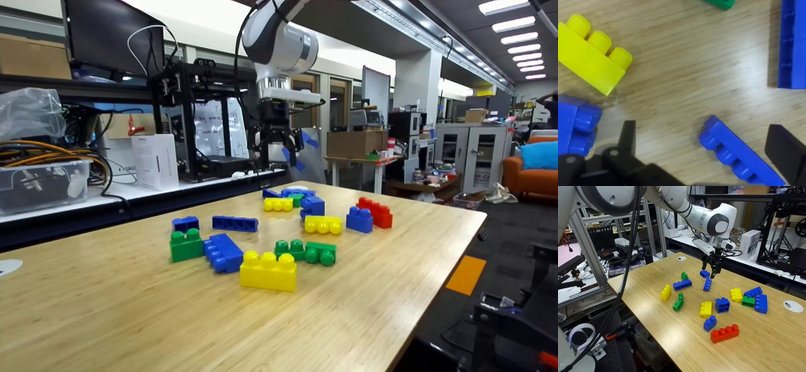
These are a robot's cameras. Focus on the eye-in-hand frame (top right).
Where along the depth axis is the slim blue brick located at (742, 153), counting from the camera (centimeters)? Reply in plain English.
The camera sees the slim blue brick located at (742, 153) at a depth of 30.5 cm.
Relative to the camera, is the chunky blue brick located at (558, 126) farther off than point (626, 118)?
no
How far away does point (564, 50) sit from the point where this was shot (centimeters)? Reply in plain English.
Point (564, 50) is at a depth of 27.0 cm.
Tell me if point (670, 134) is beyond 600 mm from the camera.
no
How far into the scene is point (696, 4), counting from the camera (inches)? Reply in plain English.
The estimated depth of point (696, 4) from the camera is 12.7 in.
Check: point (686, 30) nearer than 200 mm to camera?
no
